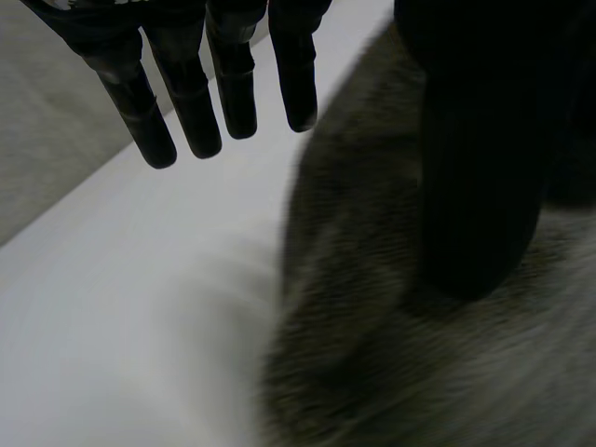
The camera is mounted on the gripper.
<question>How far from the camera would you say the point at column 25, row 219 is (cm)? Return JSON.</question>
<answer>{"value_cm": 53.3}</answer>
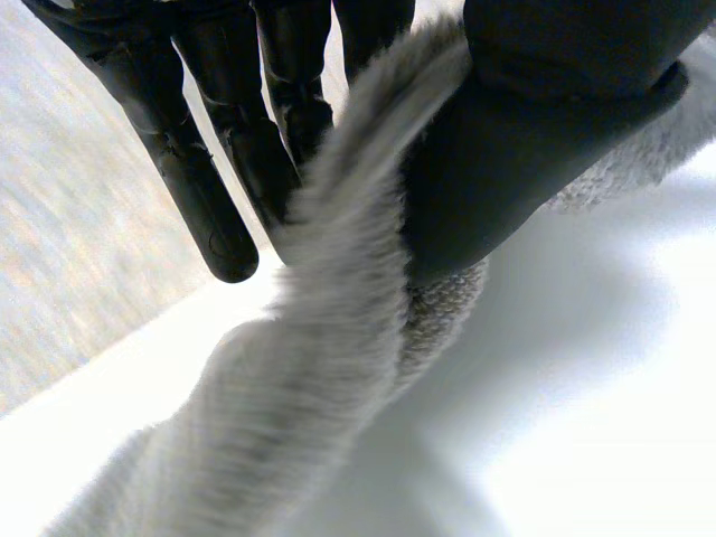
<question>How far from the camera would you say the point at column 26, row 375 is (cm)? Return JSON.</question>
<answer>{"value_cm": 57.5}</answer>
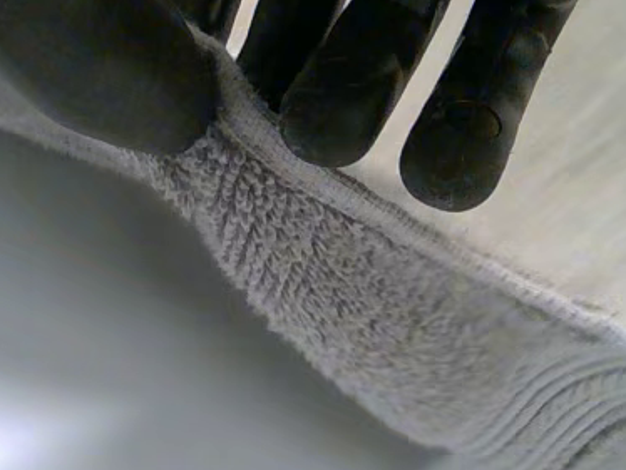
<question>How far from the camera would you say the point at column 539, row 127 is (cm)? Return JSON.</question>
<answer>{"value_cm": 63.4}</answer>
